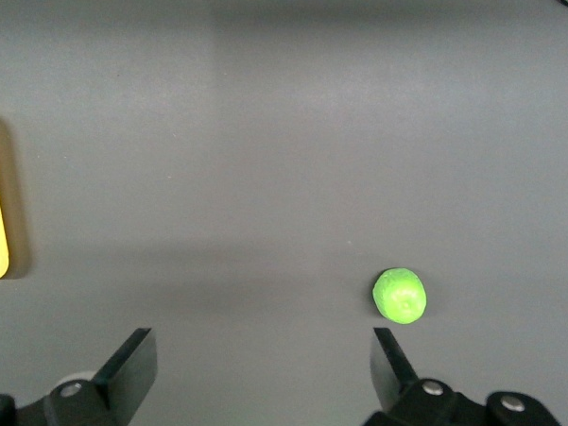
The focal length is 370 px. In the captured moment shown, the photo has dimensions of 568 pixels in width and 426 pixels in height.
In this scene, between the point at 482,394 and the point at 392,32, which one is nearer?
the point at 392,32

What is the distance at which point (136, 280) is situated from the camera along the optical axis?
1.935ft

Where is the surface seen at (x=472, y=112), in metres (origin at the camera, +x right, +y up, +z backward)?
(0.271, 0.145, -0.527)

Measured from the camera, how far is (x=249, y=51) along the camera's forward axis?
0.52 meters

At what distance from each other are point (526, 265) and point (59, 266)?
2.443 ft

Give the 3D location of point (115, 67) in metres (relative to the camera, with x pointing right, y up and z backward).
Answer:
(-0.247, 0.214, -0.530)

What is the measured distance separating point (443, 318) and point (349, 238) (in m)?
0.20

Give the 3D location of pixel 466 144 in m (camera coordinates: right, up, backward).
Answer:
(0.267, 0.101, -0.535)

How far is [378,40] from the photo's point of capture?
1.683 feet

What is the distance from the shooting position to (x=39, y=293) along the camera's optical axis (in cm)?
59.9

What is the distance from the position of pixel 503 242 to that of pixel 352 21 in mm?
398

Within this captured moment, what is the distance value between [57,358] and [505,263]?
755 mm

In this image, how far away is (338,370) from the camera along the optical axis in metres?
0.61

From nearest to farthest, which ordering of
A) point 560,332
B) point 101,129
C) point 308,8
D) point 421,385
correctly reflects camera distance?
point 421,385 → point 308,8 → point 101,129 → point 560,332

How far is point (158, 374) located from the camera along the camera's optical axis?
619mm

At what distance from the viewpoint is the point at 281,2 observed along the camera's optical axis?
50.8 centimetres

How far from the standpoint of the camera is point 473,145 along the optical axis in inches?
21.08

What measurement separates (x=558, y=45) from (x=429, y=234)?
1.031 feet

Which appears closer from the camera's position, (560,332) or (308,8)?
(308,8)

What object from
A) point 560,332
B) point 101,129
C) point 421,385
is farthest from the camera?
point 560,332

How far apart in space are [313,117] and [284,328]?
0.34m

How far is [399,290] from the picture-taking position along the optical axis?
51.2 centimetres

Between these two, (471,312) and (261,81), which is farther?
(471,312)
